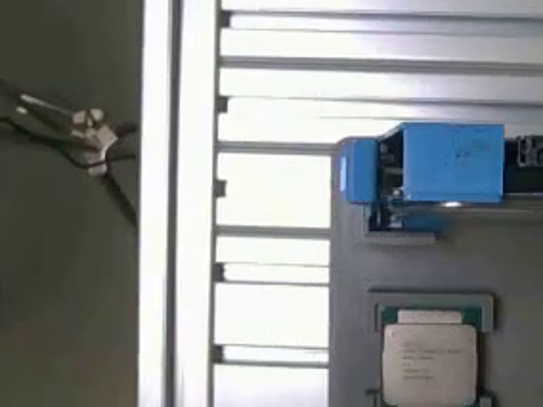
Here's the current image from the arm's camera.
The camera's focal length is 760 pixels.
Find the cpu and give the pixel. If something is missing from the image, reply 'not visible'. -> (x=431, y=360)
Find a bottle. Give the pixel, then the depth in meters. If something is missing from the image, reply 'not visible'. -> not visible
